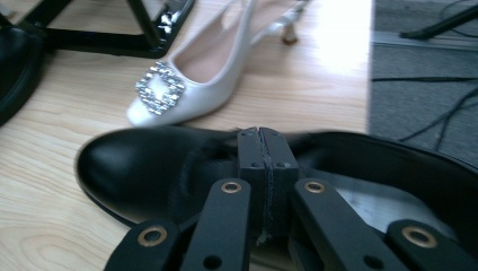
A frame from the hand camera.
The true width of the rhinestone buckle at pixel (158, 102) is 4 centimetres.
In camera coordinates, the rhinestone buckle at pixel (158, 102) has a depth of 23 centimetres.
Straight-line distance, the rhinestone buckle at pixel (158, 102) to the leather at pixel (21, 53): 22 centimetres.
